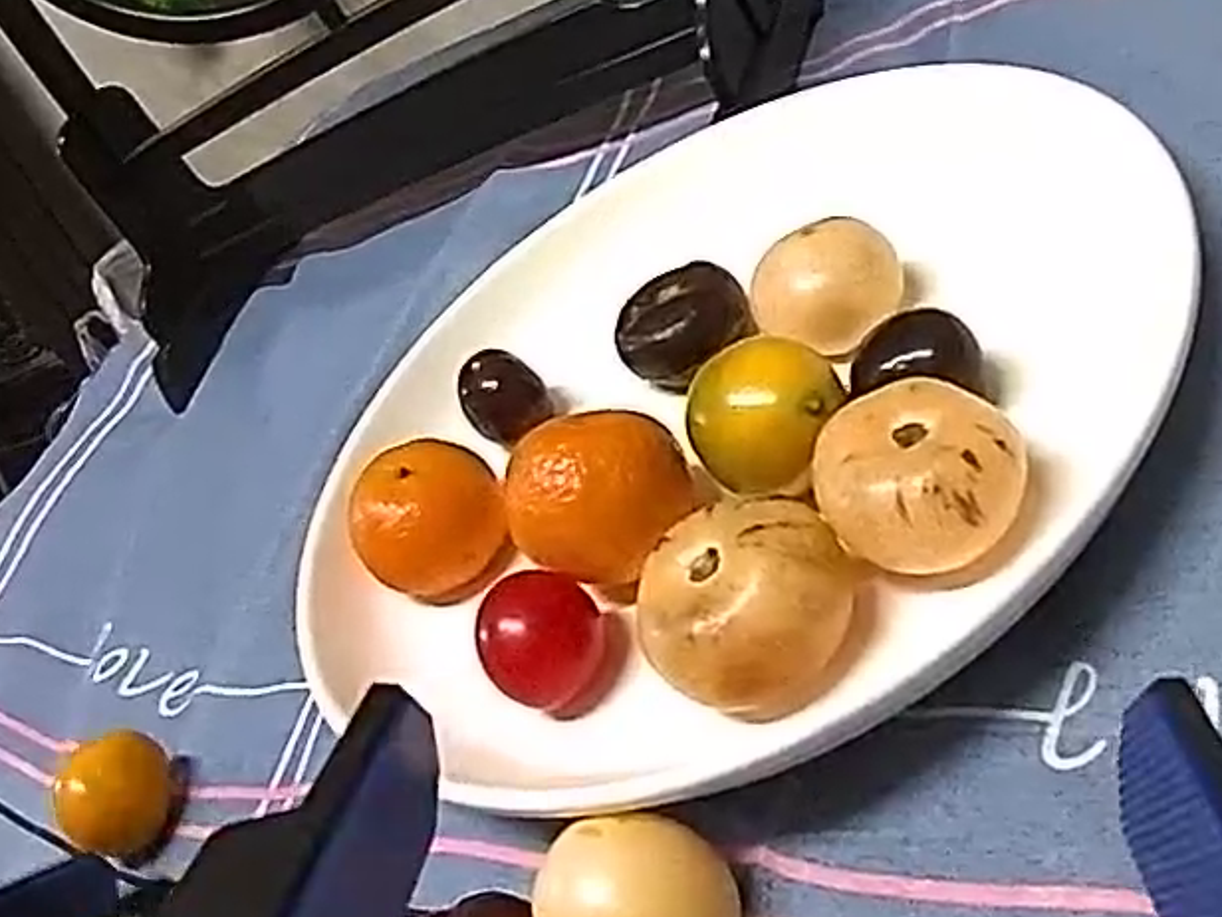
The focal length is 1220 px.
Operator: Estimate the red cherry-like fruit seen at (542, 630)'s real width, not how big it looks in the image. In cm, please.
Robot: Around 3.0 cm, I'd say.
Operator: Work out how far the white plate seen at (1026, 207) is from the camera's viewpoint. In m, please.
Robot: 0.322 m from the camera.
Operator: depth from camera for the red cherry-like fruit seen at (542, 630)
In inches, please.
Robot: Looks like 10.5 in.
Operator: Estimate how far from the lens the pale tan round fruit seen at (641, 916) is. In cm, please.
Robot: It's roughly 20.4 cm from the lens.
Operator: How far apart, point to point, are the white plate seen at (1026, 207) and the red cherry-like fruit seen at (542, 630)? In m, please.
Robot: My estimate is 0.167 m.
